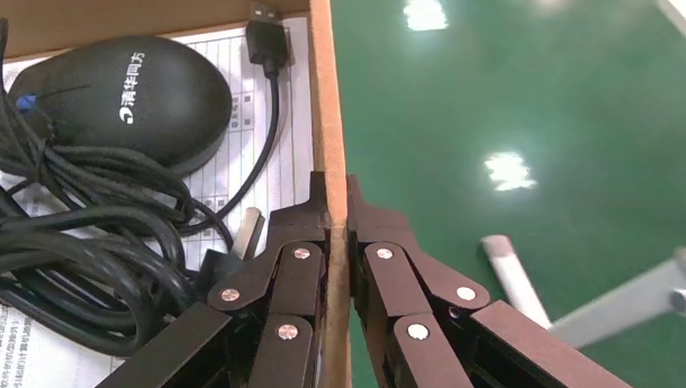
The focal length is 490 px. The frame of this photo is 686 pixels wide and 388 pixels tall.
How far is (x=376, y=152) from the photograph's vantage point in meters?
1.183

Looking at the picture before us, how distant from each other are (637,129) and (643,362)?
24.27 inches

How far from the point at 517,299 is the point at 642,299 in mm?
312

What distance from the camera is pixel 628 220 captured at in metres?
1.229

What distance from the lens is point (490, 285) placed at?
42.79 inches

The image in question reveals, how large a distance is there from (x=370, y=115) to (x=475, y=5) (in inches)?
21.26

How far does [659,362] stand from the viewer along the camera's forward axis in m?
1.091

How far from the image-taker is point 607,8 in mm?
1563

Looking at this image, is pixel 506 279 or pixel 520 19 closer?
pixel 506 279

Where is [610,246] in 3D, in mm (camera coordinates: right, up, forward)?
(620, -123, 1189)

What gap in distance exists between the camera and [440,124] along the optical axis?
4.109 feet

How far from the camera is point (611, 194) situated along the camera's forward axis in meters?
1.256

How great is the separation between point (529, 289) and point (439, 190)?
288mm

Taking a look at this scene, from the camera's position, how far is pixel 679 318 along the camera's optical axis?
114.6 cm

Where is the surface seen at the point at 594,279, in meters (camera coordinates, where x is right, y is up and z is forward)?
(0.562, -0.191, 1.143)
